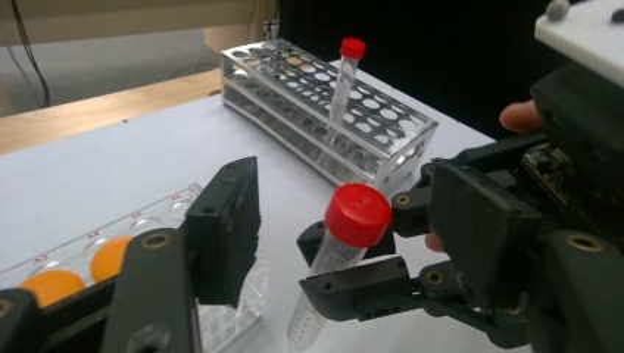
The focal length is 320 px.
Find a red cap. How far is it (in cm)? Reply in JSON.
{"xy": [358, 214], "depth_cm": 10.3}
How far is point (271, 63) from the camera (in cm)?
37.4
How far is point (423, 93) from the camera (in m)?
1.099
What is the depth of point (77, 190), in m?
0.283
